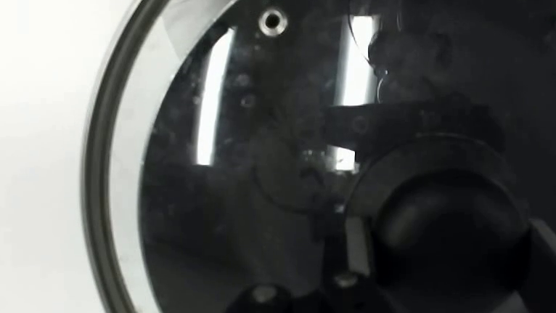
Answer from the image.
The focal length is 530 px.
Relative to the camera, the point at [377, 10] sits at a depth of 0.19m.
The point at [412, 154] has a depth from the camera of 0.17m.
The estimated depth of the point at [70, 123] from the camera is 0.37m.
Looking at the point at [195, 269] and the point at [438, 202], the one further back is the point at [195, 269].
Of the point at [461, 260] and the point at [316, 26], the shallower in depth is the point at [461, 260].
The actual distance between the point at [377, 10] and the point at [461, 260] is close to 0.10m.
